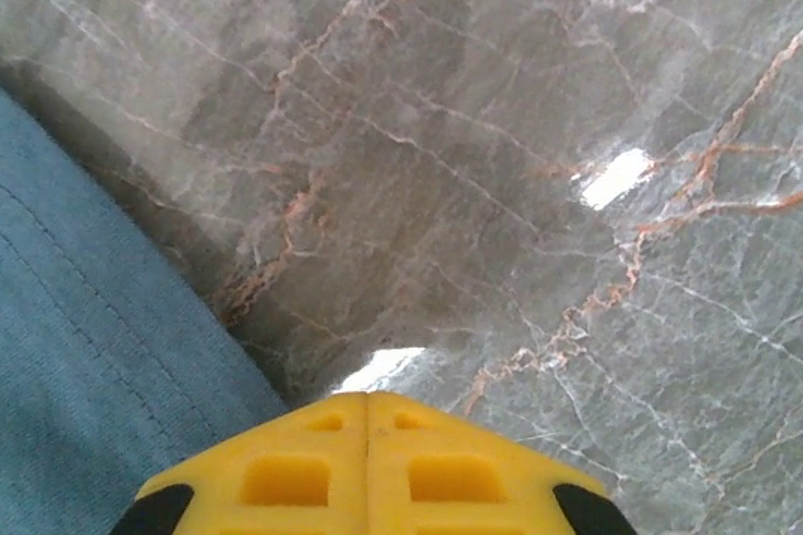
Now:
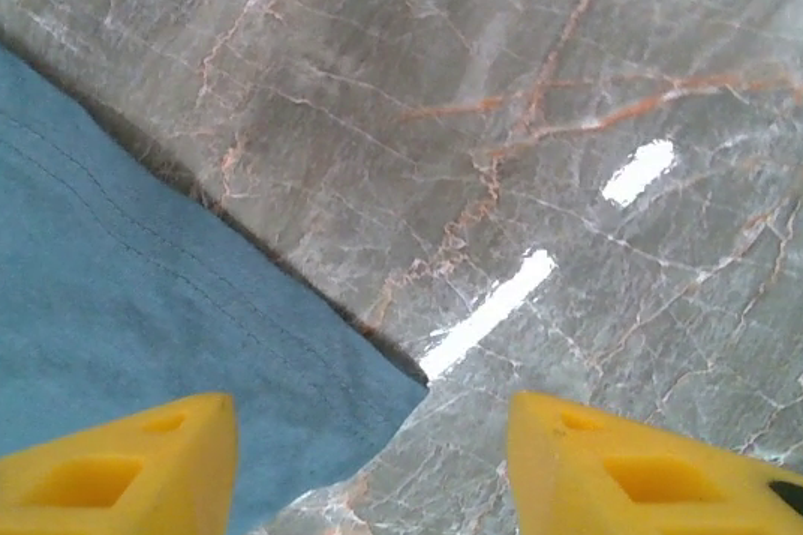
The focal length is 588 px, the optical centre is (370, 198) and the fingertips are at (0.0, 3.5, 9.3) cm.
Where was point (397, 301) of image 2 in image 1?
[489, 397]
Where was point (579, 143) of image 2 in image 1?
[749, 223]
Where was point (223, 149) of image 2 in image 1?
[291, 192]
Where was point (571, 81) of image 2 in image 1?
[755, 146]
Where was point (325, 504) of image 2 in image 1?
out of view
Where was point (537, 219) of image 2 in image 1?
[679, 311]
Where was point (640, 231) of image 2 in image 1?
[802, 335]
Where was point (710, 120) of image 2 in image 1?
out of view
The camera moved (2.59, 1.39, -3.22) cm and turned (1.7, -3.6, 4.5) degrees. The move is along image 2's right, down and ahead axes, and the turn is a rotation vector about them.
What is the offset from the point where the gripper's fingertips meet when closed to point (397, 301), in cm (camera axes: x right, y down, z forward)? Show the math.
Match in image 1: (489, 397)
Lens distortion: small
With the camera's turn undone = (489, 397) rotated by (-1.7, 3.6, -4.5) degrees = (546, 408)
Parallax in x = 546 − 397 = 149 px
Pixels from centre = 546 − 370 = 176 px
Depth = (focal length × move right − pixels from centre × move ahead) ÷ parallax = (588 × 2.59 − 176 × (-3.22)) ÷ 149 = (1522.92 − (-566.72)) ÷ 149 = 2089.64 ÷ 149 = 14.0 cm
Right of the camera = (x − centre x) × depth ÷ focal length = (397 − 370) × 14.0 ÷ 588 = 0.6 cm
Down from the camera = (y − centre y) × depth ÷ focal length = (301 − 198) × 14.0 ÷ 588 = 2.5 cm
Offset = (right, down, depth) − fingertips = (0.6, 2.5, 14.0) − (0.0, 3.5, 9.3) = (0.6, -1.0, 4.7) cm
Between the fingers? no
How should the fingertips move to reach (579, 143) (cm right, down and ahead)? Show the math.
Match in image 1: (749, 223)
Lens distortion: small
With the camera's turn undone = (749, 223) rotated by (-1.7, 3.6, -4.5) degrees = (806, 209)
Parallax in x = 806 − 579 = 227 px
Pixels from centre = 806 − 370 = 436 px
Depth = (focal length × move right − pixels from centre × move ahead) ÷ parallax = (588 × 2.59 − 436 × (-3.22)) ÷ 227 = (1522.92 − (-1403.92)) ÷ 227 = 2926.84 ÷ 227 = 12.9 cm
Right of the camera = (x − centre x) × depth ÷ focal length = (579 − 370) × 12.9 ÷ 588 = 4.6 cm
Down from the camera = (y − centre y) × depth ÷ focal length = (143 − 198) × 12.9 ÷ 588 = -1.2 cm
Offset = (right, down, depth) − fingertips = (4.6, -1.2, 12.9) − (0.0, 3.5, 9.3) = (4.6, -4.7, 3.6) cm
Between the fingers? no
